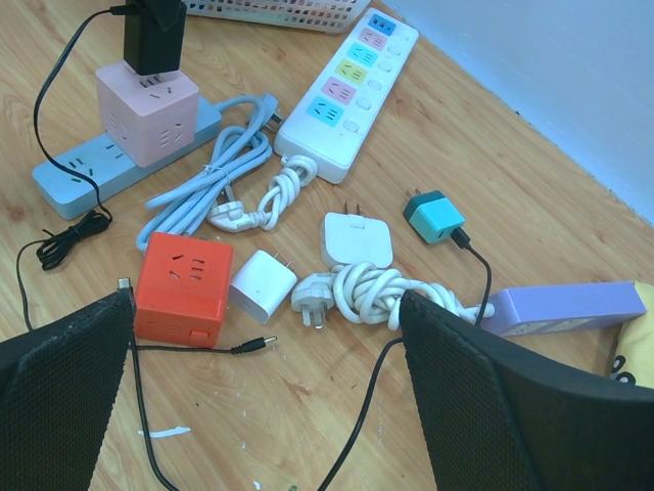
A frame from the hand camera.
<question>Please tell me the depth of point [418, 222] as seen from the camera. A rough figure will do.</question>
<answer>Its depth is about 45 cm.</answer>
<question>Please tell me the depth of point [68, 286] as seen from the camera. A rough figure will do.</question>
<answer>Its depth is about 31 cm.</answer>
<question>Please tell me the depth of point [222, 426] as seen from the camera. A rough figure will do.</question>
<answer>Its depth is about 30 cm.</answer>
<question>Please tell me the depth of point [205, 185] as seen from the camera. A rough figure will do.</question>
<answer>Its depth is about 36 cm.</answer>
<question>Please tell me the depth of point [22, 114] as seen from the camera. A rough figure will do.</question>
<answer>Its depth is about 37 cm.</answer>
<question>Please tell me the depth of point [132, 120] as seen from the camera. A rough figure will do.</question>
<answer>Its depth is about 32 cm.</answer>
